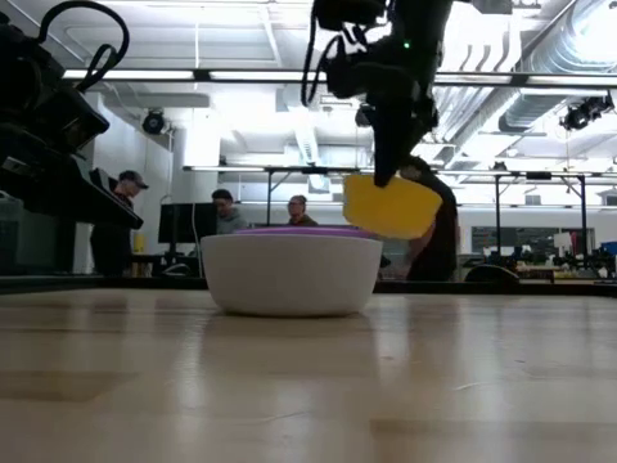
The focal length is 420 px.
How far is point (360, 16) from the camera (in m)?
0.419
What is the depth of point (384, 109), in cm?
40.3
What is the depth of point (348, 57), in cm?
40.8
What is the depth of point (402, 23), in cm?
40.1
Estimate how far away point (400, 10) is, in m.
0.403
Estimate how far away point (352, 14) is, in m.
0.420
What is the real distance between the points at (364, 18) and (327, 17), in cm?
4.0
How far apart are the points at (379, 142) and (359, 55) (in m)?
0.085
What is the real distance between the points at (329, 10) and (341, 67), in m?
0.066
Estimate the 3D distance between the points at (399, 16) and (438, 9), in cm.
3.8
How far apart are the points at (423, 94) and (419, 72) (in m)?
0.021
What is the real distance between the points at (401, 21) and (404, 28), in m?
0.010
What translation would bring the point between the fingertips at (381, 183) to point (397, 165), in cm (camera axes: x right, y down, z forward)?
1.7, -1.8, -0.5
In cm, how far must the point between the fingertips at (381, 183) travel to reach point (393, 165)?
2.6
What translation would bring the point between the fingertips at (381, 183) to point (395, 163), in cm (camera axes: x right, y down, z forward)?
1.3, -1.8, -1.7
